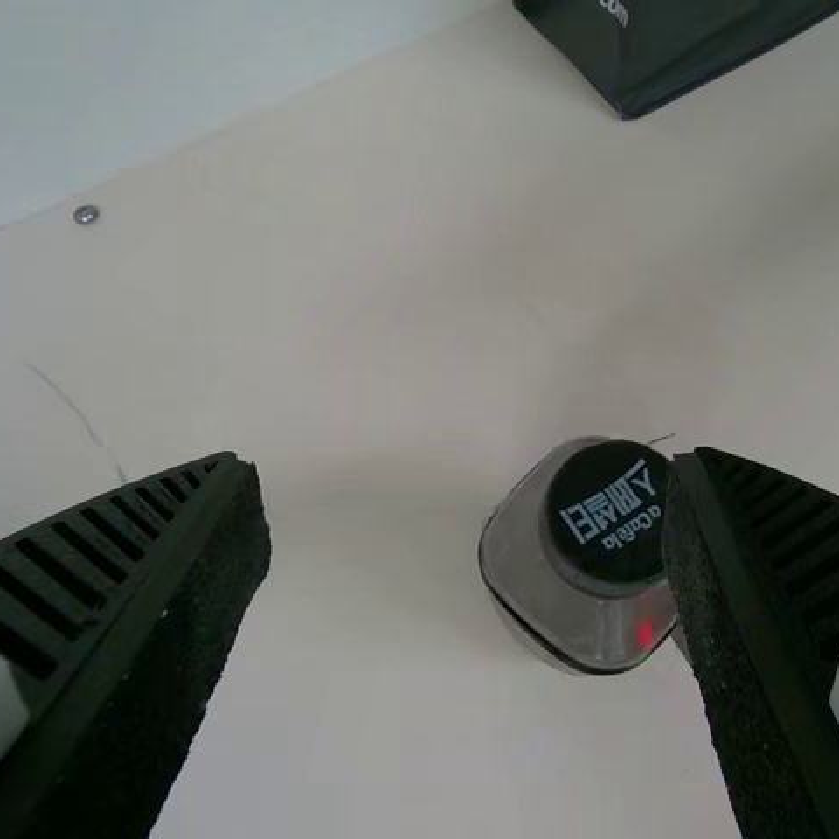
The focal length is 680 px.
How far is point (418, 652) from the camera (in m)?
0.316
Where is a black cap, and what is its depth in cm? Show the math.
Location: (603, 514)
Edges: (602, 596), (607, 443)
Size in the image = √((607 - 602)² + (596 - 443)²) = 153 px
Actual size ≈ 3.9 cm
Depth = focal length · actual size / size in the image = 680 · 3.9 / 153 = 17.3 cm
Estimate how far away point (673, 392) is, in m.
0.367
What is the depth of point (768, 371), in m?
0.373
